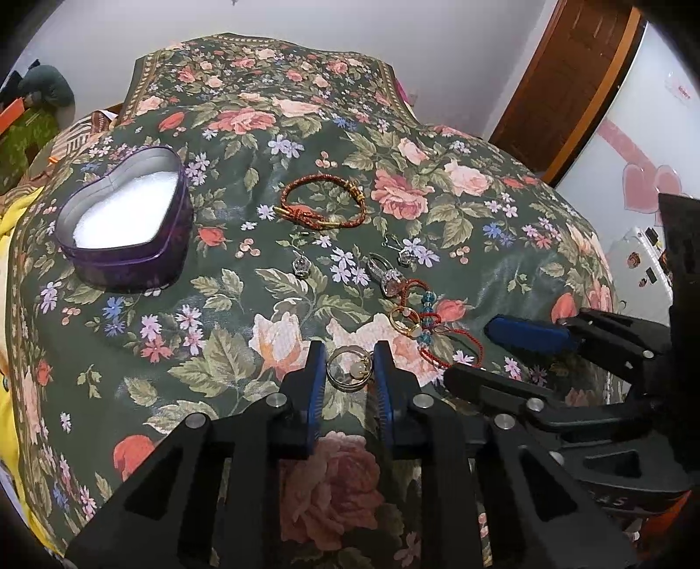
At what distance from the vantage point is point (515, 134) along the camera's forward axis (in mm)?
1538

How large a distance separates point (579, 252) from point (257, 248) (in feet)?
0.833

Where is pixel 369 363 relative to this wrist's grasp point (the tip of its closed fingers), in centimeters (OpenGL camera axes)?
(1.0, -0.6, 0.0)

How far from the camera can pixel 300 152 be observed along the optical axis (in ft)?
0.648

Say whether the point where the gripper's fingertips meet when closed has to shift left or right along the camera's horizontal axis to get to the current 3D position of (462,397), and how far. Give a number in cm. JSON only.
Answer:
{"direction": "right", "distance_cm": 5.2}

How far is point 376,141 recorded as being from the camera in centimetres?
23.6

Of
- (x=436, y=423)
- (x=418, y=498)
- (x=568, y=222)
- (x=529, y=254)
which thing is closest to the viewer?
(x=436, y=423)

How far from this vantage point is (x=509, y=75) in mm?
1362

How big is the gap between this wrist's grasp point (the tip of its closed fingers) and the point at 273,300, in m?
0.049

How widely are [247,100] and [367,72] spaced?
59.4cm

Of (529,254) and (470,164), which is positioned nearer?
(529,254)

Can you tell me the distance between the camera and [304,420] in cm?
7.3

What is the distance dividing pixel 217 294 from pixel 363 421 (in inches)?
3.83

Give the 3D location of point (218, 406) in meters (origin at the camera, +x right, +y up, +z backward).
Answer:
(-0.058, -0.054, -0.097)

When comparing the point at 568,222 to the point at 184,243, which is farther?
the point at 568,222

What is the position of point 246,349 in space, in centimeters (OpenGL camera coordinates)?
(-5.0, -3.2, -11.9)

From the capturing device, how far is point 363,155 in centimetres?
22.5

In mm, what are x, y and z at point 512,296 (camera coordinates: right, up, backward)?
(107, -10, -157)

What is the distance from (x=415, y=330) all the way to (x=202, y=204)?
166 millimetres

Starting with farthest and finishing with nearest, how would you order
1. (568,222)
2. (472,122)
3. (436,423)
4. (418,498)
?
(472,122) > (568,222) > (418,498) > (436,423)

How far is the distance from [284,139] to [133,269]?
0.152 metres

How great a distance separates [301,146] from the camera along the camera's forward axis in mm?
198

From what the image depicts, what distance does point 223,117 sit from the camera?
0.193 metres

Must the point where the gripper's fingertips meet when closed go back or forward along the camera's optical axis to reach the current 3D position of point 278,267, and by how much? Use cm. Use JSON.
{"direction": "forward", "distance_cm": 2.0}

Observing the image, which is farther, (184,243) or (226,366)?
(184,243)

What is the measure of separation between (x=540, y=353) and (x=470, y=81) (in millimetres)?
2116

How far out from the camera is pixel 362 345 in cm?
13.6
